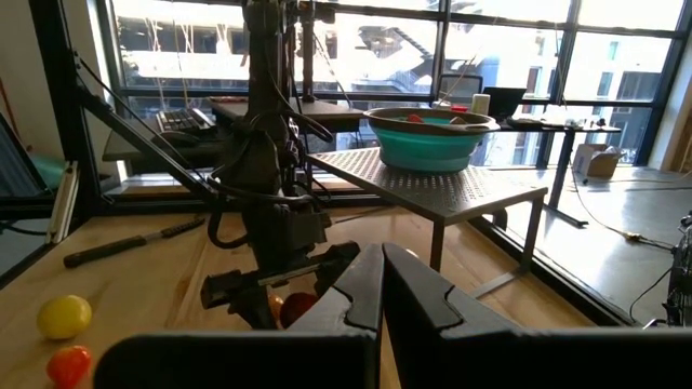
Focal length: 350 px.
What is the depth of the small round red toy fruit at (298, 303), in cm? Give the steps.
Real span ~ 4.0 cm
Edge pixels: (280, 321), (308, 294)
Span in the image = sqrt((308 - 280)**2 + (321 - 294)**2) = 39 px
Distance = focal length * real span / span in the image = 350 * 4.0 / 39 = 35.9 cm
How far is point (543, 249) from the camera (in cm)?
243.4
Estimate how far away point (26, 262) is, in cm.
50.2
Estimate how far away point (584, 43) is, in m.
3.748
